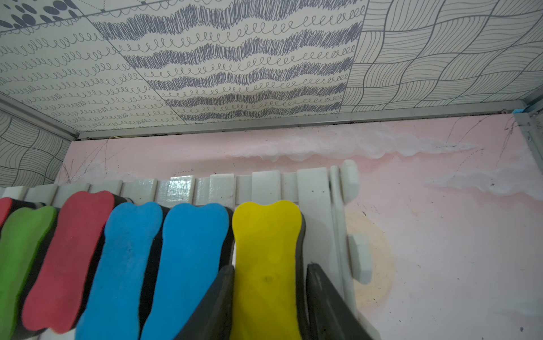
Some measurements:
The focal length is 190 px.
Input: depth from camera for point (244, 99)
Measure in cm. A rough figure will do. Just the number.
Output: 44
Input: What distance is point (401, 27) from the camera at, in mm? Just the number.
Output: 283
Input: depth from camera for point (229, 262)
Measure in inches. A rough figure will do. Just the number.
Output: 4
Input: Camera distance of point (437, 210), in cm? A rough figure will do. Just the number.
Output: 35
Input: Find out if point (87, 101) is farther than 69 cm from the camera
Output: No
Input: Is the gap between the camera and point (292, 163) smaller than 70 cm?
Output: Yes
